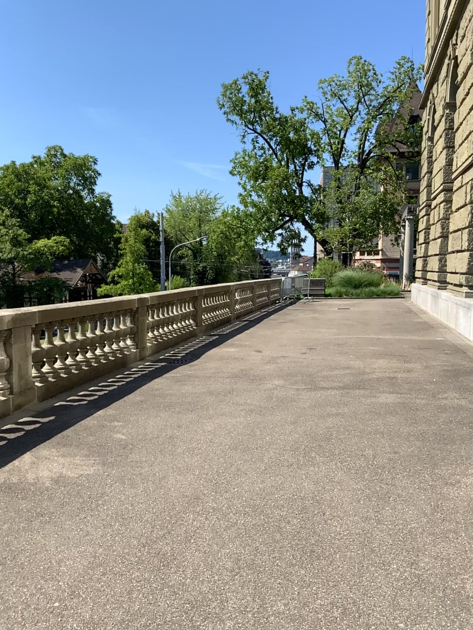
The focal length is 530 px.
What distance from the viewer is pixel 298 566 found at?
8.43 feet

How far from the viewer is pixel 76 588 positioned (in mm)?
2426

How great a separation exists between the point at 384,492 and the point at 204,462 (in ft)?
4.31

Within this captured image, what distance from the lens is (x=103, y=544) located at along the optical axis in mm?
2826

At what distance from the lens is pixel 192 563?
2.61m

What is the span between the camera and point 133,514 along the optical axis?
125 inches

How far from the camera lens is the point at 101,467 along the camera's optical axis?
393 centimetres

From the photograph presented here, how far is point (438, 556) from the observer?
8.71 ft

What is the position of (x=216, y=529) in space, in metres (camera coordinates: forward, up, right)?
(2.96, -1.24, -0.10)

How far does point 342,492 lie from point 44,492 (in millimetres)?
1987

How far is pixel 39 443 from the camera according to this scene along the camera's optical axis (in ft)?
15.4

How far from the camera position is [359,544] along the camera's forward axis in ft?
9.11

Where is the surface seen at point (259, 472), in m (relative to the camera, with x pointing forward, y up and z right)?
(3.76, -1.17, 0.17)

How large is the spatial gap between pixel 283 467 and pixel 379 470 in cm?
69

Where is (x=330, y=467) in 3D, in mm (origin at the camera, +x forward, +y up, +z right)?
(3842, -1164, 690)
